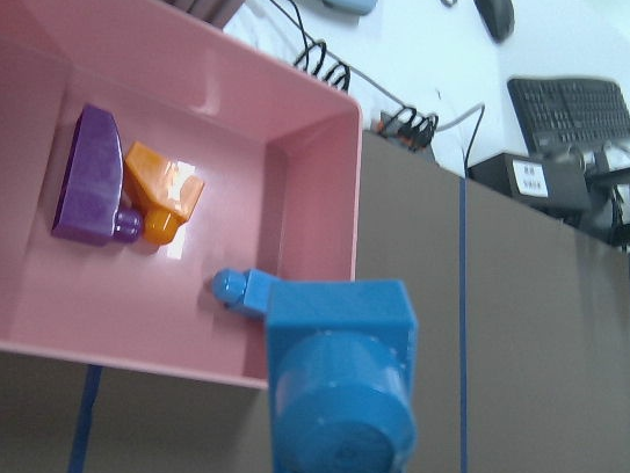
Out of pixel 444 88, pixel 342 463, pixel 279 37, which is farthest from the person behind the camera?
pixel 444 88

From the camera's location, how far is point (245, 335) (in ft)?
1.50

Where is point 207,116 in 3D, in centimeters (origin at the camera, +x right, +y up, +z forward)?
(-9.7, 10.8, 48.4)

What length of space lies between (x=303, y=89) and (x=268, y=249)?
0.14 meters

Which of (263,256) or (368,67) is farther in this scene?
(368,67)

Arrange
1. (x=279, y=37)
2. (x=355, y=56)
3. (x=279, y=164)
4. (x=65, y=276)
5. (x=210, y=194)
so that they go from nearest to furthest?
(x=65, y=276) → (x=210, y=194) → (x=279, y=164) → (x=279, y=37) → (x=355, y=56)

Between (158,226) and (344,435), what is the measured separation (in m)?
0.33

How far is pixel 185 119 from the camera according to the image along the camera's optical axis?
474 millimetres

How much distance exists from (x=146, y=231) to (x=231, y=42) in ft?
0.51

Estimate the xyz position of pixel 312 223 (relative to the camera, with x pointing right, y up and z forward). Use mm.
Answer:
(-2, 12, 470)

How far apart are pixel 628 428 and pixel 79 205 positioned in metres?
0.80

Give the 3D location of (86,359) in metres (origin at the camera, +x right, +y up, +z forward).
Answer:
(-0.126, -0.068, 0.294)

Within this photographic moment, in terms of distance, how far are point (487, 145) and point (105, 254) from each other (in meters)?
0.72

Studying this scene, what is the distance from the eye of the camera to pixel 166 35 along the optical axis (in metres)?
0.40

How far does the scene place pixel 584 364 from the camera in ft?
2.48

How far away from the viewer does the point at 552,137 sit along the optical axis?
1.03 metres

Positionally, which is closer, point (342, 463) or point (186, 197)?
point (342, 463)

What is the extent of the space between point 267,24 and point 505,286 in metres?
0.46

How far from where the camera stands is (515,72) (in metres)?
1.05

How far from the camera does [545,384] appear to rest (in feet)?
2.28

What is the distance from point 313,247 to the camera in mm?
459

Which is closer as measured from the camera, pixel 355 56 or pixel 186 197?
pixel 186 197

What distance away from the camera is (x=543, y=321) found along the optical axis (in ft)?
2.38
